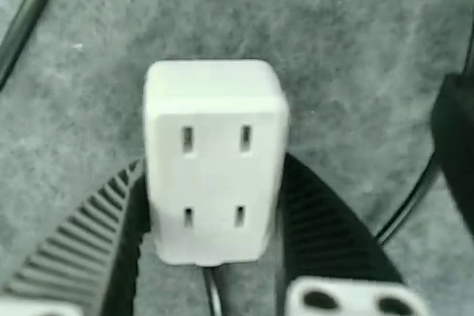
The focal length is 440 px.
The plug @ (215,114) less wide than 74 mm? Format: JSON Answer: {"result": true}
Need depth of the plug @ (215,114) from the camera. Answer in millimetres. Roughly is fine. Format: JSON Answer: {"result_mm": 92}
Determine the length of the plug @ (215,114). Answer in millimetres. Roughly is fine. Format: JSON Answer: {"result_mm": 51}
